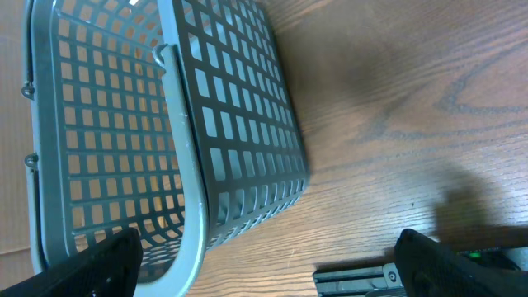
> What's the along-axis gap between the gripper tips and the basket @ (x=169, y=156)? Report lengths in cm. A rough figure will do. Tell me briefly.
That'd be 31 centimeters.
> Which direction, left or right, aligns the end effector with the basket @ (x=169, y=156)? Tell me briefly.
Left, I think.
